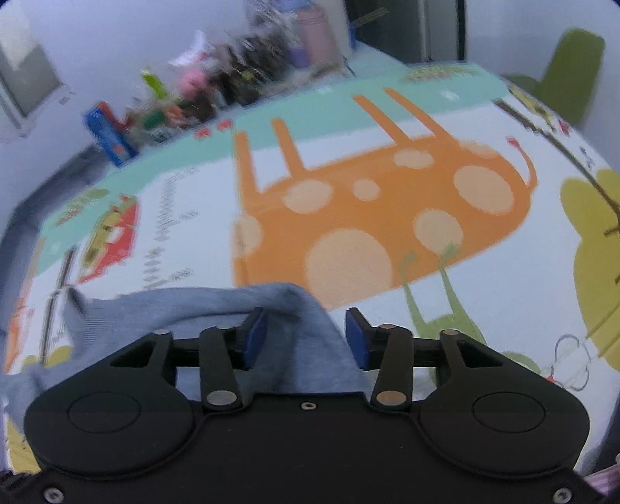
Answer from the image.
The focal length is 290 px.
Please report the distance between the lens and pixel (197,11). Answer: Roughly 0.876 m from the viewpoint.
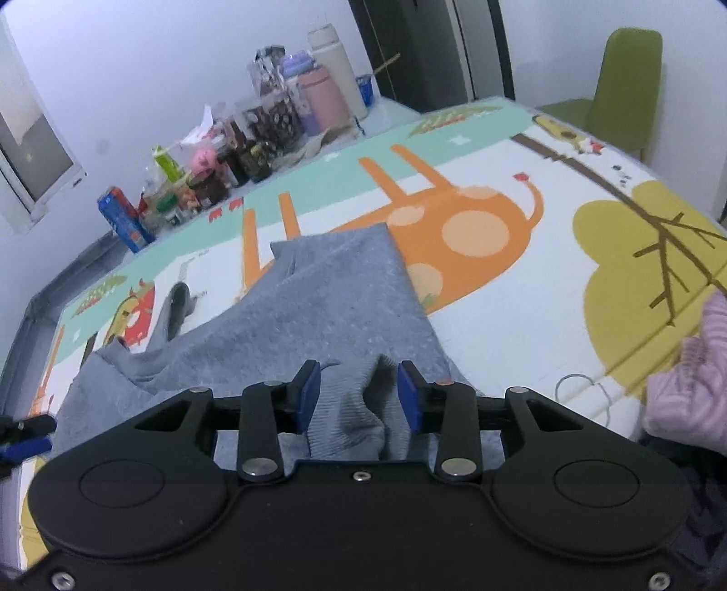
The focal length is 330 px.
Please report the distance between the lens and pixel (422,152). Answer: Roughly 0.529 m from the viewpoint.
